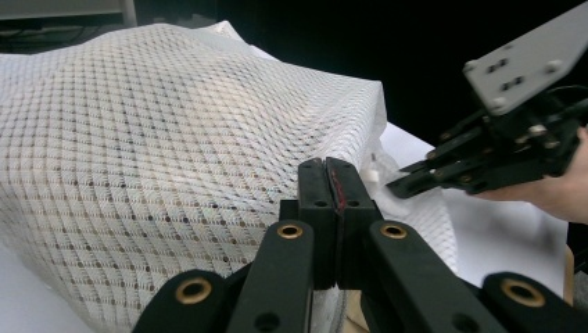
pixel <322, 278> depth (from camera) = 3.3 in
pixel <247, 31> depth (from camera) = 47.4 in
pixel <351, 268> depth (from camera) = 3.3 in
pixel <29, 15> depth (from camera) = 49.4 in
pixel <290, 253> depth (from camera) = 2.6 in
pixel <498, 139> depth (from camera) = 8.9 in
